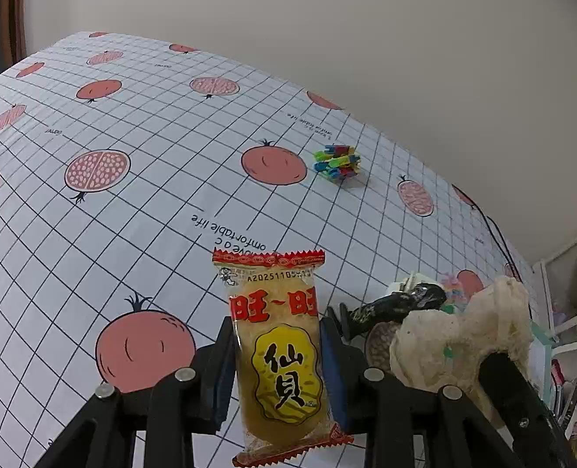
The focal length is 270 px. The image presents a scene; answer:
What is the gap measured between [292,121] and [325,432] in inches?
12.48

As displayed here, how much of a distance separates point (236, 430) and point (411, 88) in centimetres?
45.0

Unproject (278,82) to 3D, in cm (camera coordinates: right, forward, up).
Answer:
(-1.3, 36.8, 23.5)

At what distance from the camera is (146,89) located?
0.903 ft

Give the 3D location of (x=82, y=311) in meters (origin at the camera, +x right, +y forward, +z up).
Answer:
(-0.136, 0.134, -0.048)

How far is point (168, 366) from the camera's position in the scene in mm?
138

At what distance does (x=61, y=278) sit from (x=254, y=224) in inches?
6.18

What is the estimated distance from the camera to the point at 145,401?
0.206 feet

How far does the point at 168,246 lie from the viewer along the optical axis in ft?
0.591

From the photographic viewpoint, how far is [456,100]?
31.3cm

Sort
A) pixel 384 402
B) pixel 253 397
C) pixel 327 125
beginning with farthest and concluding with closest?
pixel 327 125 → pixel 253 397 → pixel 384 402

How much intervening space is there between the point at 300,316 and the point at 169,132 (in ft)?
0.767

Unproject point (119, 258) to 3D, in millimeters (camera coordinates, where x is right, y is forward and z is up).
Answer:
(-119, 163, -15)

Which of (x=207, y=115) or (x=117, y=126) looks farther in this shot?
(x=207, y=115)

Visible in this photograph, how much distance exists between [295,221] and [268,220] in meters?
0.024

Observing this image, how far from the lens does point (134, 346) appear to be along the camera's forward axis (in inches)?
5.38

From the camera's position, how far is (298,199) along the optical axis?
0.245 meters

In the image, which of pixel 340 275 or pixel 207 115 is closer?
pixel 340 275

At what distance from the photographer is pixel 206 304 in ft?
0.551

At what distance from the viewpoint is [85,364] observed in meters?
0.117

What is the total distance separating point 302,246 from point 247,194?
0.215 feet

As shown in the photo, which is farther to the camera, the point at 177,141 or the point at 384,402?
the point at 177,141

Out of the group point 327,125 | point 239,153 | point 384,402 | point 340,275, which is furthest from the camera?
point 327,125
